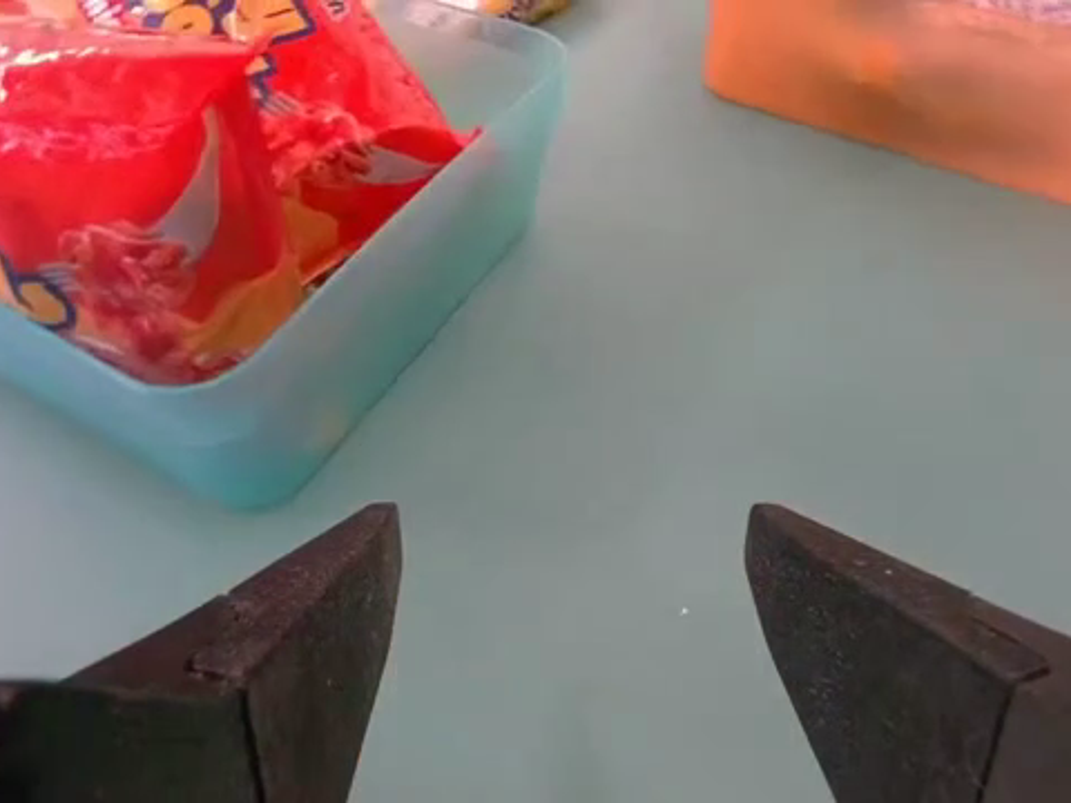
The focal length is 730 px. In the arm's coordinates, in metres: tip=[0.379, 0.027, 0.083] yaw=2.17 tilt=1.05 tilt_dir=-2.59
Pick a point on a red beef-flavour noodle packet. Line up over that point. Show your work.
Red beef-flavour noodle packet: pixel (25, 137)
Going straight down, the gripper lands at: (530, 704)
Offset right in the picture ≈ -0.115 m
Offset up in the picture ≈ 0.087 m
Picture right, in the arm's axes = (cos(yaw), sin(yaw)) = (cos(2.17), sin(2.17)) = (-0.564, 0.826)
Picture up, in the arm's axes = (-sin(yaw), cos(yaw)) = (-0.826, -0.564)
Move = offset right × picture right + offset up × picture up = -0.115 × (-0.564, 0.826) + 0.087 × (-0.826, -0.564) = (-0.007, -0.144) m
New position = tip + move = (0.379, 0.027) + (-0.007, -0.144) = (0.372, -0.117) m
Length of the move = √((-0.007)² + (-0.144)²) = 0.144 m
Lined up already (within 0.02 m)? 0.144 ≥ 0.02, so no
